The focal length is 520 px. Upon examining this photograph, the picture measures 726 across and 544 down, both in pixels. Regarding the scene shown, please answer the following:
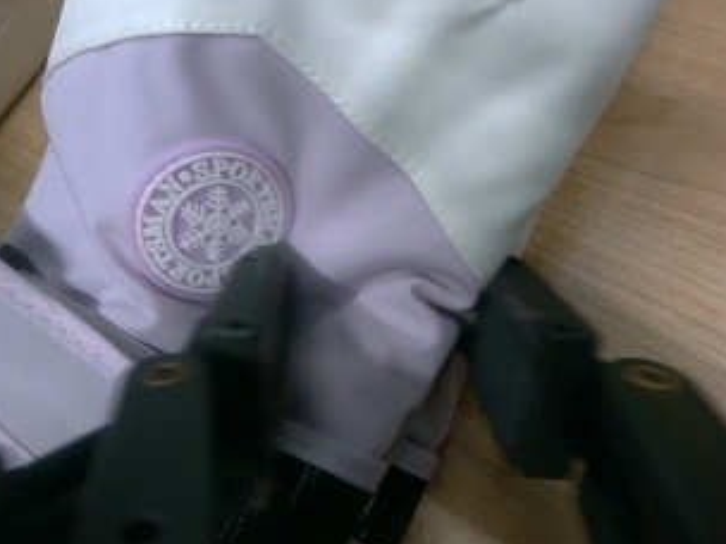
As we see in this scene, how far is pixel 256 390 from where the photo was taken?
7.2 cm

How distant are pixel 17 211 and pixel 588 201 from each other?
0.570ft

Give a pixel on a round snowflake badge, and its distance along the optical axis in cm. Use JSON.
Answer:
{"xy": [213, 220], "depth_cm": 9.0}

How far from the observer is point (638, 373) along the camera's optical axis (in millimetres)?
72

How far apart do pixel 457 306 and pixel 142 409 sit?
0.054m

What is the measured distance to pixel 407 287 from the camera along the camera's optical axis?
9.0cm

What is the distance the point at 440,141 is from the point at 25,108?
0.561 feet

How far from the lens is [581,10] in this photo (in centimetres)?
7.9

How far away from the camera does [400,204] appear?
86 millimetres

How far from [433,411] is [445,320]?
18 mm

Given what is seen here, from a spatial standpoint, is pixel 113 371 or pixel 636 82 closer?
pixel 113 371

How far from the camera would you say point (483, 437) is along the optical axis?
111 mm

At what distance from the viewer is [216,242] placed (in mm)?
91

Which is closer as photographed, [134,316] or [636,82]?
[134,316]

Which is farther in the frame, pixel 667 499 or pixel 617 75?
pixel 617 75

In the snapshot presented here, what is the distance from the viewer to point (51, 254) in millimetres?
100

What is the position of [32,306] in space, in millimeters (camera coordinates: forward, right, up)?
(86, -58, -6)

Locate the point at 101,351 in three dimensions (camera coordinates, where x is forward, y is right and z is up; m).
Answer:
(0.084, -0.044, -0.013)
